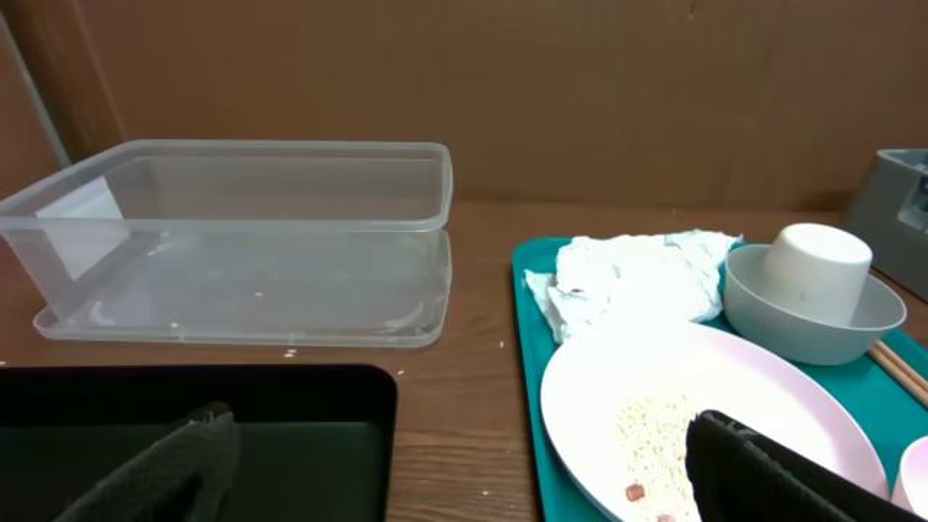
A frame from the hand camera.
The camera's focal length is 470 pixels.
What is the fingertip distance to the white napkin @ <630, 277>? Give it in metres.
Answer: About 0.324 m.
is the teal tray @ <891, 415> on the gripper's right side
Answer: Yes.
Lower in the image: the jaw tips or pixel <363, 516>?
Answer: In the image, pixel <363, 516> appears lower than the jaw tips.
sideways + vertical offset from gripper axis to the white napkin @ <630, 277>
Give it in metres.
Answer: Shift 0.136 m right and 0.110 m down.
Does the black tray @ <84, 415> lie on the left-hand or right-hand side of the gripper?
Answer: I'd say left.
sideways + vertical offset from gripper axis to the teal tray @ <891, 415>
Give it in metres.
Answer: The sideways and vertical offset from the gripper's axis to the teal tray @ <891, 415> is 0.285 m right and 0.157 m down.
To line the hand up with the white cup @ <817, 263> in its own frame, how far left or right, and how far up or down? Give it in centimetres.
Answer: In the gripper frame, pointing the fingers straight at the white cup @ <817, 263> calls for a shift of 24.6 cm right and 7.2 cm down.
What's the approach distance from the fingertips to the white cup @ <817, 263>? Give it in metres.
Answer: The white cup @ <817, 263> is 0.223 m ahead.
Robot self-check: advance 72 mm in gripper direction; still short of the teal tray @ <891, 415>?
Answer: Yes.
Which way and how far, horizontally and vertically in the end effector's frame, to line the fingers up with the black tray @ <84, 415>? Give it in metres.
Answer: Move the gripper 0.232 m left and 0.137 m down.
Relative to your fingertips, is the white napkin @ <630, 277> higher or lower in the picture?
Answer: In the picture, the white napkin @ <630, 277> appears higher than the fingertips.
